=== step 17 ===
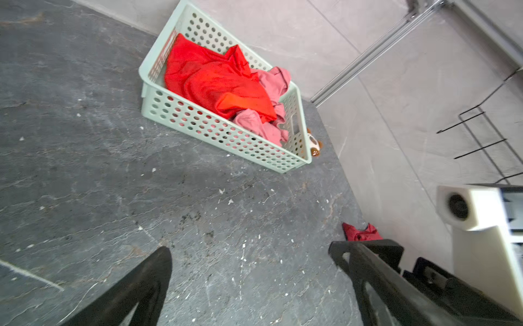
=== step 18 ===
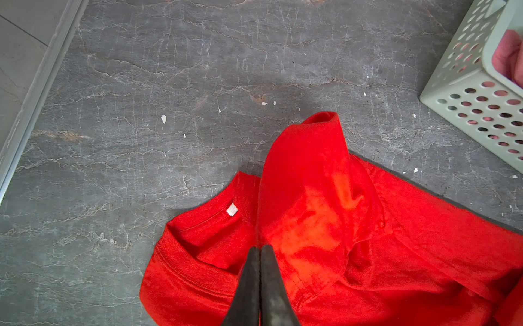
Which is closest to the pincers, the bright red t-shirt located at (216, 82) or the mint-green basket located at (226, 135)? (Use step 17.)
mint-green basket
